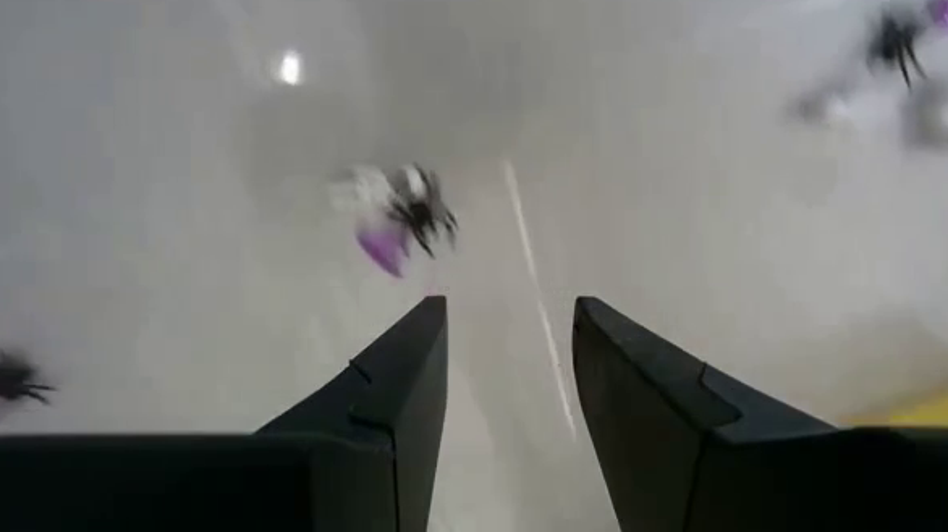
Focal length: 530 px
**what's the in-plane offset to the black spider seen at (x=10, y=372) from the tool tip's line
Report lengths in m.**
Move the gripper 0.196 m left and 0.067 m down.

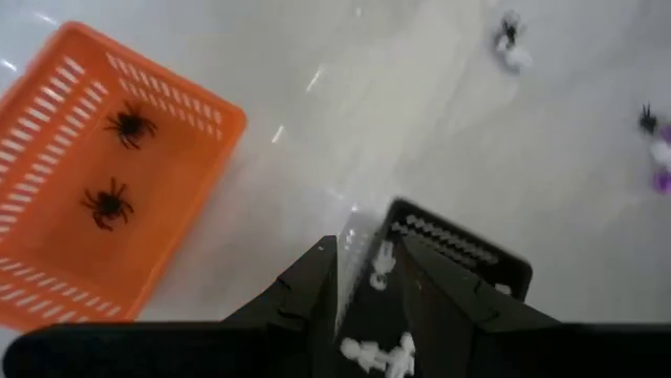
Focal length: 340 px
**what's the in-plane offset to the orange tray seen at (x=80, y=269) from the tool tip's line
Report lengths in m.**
Move the gripper 0.177 m left and 0.065 m down.

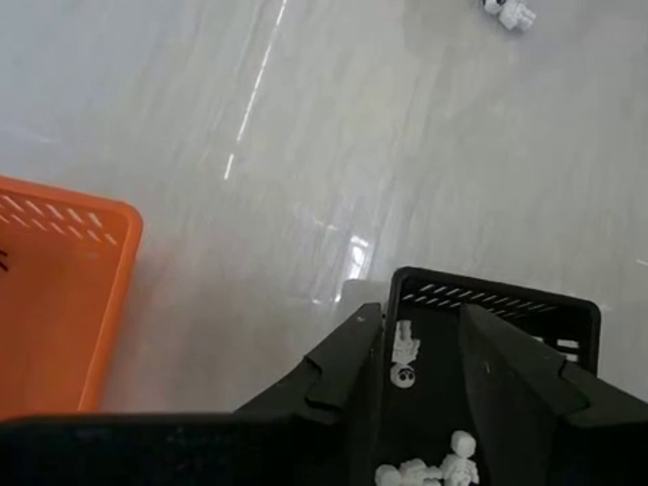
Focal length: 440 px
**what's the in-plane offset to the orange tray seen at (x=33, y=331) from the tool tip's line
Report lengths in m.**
Move the gripper 0.167 m left and 0.046 m down.

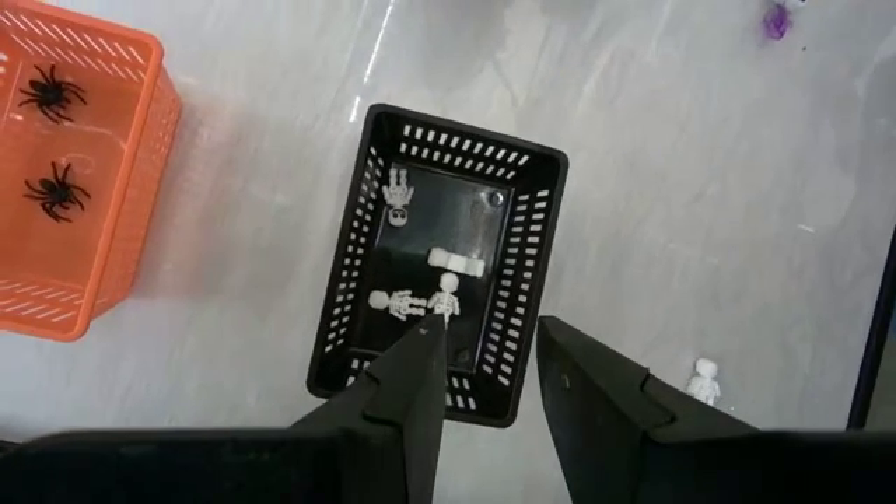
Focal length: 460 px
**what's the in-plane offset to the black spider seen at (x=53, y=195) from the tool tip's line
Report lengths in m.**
Move the gripper 0.238 m left and 0.001 m up.

